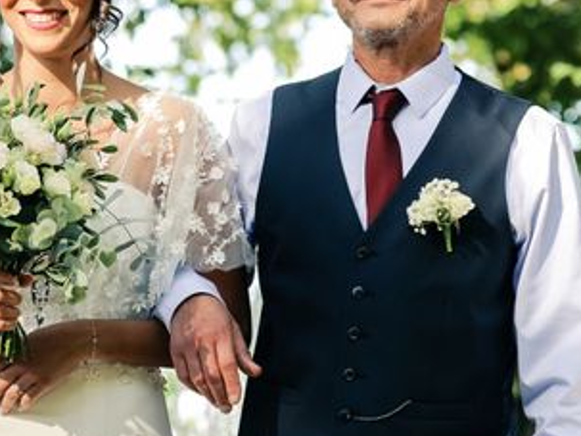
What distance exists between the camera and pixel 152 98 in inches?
171

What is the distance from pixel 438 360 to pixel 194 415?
661cm

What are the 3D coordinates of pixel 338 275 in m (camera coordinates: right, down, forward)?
(0.09, 0.11, 3.93)

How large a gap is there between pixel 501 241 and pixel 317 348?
1.33ft

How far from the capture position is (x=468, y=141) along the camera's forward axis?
13.2ft

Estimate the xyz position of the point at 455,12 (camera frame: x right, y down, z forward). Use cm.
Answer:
(120, -149, 1518)

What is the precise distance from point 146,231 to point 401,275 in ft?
1.98

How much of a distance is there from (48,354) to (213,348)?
0.39m

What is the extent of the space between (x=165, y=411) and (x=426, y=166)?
2.47 feet

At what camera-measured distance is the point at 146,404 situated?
4191mm

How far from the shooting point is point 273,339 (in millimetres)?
4008

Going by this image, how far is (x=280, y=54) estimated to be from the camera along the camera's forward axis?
1998 centimetres

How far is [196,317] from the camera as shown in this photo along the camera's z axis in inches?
155

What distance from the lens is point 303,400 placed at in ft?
12.9

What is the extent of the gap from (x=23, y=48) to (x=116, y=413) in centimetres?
78

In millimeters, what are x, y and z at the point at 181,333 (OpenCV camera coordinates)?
(-207, 218, 3932)

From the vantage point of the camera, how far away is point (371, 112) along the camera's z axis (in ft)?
13.5

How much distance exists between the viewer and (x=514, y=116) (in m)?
4.05
